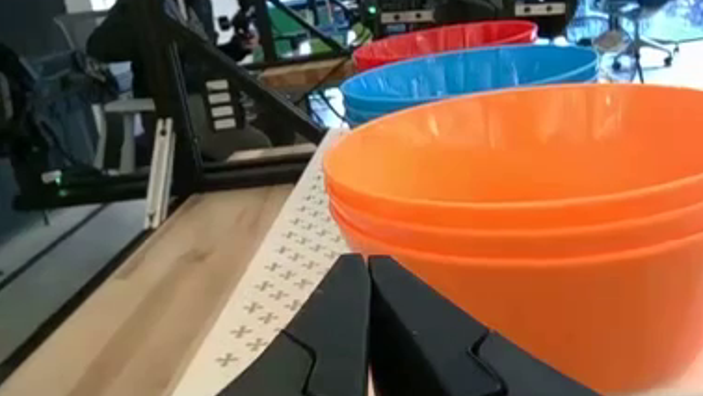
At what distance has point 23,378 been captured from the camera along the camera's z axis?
44.8cm

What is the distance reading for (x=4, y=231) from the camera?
3009 mm

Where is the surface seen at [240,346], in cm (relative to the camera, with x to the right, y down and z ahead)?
(-3.7, 5.0, 20.2)

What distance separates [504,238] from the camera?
0.414 feet

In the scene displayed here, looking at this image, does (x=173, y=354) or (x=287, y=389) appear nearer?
(x=287, y=389)

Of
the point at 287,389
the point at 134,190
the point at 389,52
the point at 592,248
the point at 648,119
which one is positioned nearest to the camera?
the point at 287,389

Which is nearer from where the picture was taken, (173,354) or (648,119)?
(648,119)

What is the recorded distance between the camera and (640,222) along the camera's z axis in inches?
4.81

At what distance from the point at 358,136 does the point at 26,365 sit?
1.302 ft

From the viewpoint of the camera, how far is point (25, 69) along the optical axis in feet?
2.700

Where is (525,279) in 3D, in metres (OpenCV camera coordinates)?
(0.036, 0.017, 0.128)

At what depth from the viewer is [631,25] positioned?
15.274 ft

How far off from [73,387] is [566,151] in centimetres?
37.9

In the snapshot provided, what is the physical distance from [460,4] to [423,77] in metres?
0.235

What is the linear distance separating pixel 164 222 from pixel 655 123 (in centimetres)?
62.3

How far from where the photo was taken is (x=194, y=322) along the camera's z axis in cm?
49.1

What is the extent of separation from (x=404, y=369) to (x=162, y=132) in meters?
0.747

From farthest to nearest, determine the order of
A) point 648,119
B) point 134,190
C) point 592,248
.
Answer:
point 134,190, point 648,119, point 592,248

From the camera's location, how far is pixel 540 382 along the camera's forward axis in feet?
0.214

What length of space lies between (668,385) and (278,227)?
18.3cm

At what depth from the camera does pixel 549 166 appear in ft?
0.718

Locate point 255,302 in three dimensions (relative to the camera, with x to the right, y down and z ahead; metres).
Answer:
(-0.036, 0.039, 0.228)
